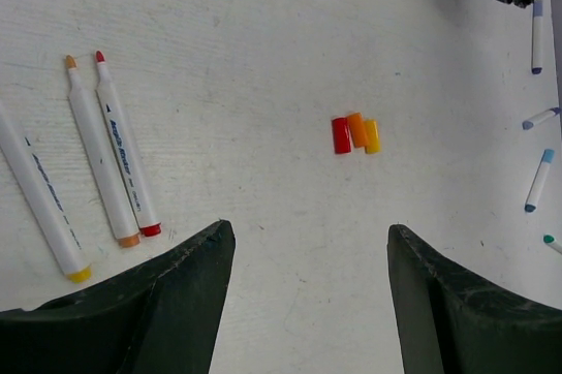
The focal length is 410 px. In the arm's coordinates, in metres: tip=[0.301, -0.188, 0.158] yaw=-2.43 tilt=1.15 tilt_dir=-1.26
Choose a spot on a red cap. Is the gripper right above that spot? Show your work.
Red cap: at (152, 229)
Going straight down, the gripper lands at: (166, 232)
Offset right in the picture ≈ -0.011 m
Offset up in the picture ≈ 0.002 m
Picture right, in the arm's axes = (cos(yaw), sin(yaw)) = (cos(-2.43), sin(-2.43)) = (-0.757, -0.653)
Picture up, in the arm's axes = (-sin(yaw), cos(yaw)) = (0.653, -0.757)
Move = offset right * picture right + offset up * picture up = -0.011 * (-0.757, -0.653) + 0.002 * (0.653, -0.757) = (0.010, 0.006) m
Goal = tip + move = (0.301, -0.188) + (0.010, 0.006) = (0.311, -0.182) m
Length of the move = sqrt(0.010^2 + 0.006^2) = 0.012 m
Lined up (within 0.02 m)? 0.012 < 0.02, so yes
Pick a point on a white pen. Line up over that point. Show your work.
White pen: at (33, 180)
Going straight down, the gripper lands at: (166, 232)
Offset right in the picture ≈ -0.072 m
Offset up in the picture ≈ 0.027 m
Picture right, in the arm's axes = (cos(yaw), sin(yaw)) = (cos(-2.43), sin(-2.43)) = (-0.757, -0.653)
Picture up, in the arm's axes = (-sin(yaw), cos(yaw)) = (0.653, -0.757)
Move = offset right * picture right + offset up * picture up = -0.072 * (-0.757, -0.653) + 0.027 * (0.653, -0.757) = (0.072, 0.027) m
Goal = tip + move = (0.301, -0.188) + (0.072, 0.027) = (0.373, -0.161) m
Length of the move = sqrt(0.072^2 + 0.027^2) = 0.077 m
Lined up already (within 0.02 m)? 0.077 >= 0.02, so no
